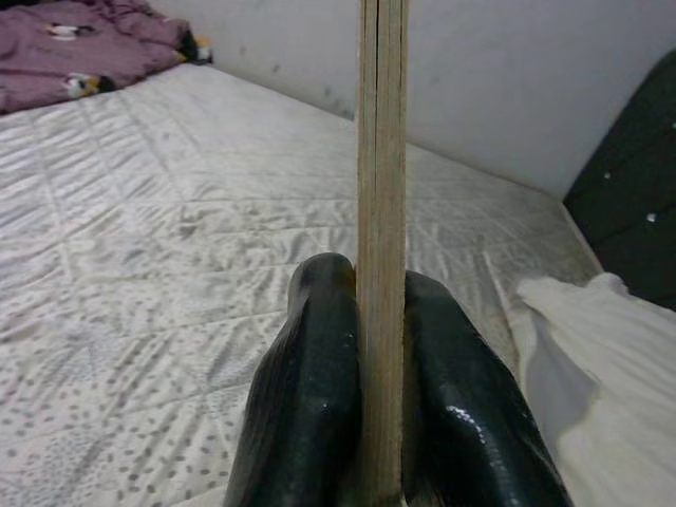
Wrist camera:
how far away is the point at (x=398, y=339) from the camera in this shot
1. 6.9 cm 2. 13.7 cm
1
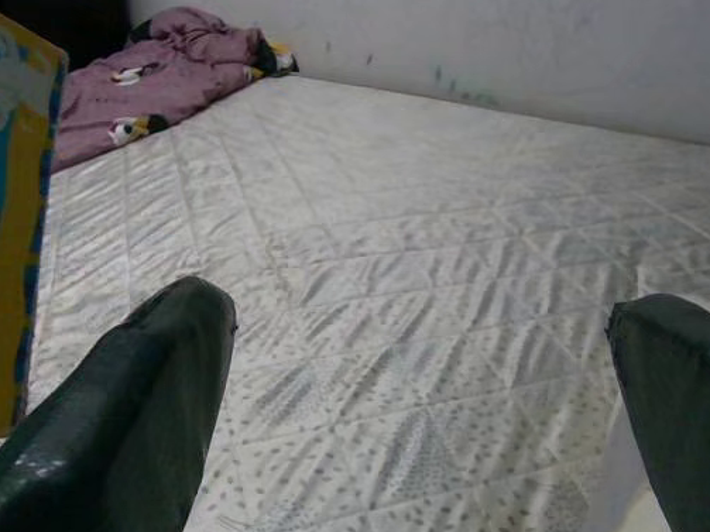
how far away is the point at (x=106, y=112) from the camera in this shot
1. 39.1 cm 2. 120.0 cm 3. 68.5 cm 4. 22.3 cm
2
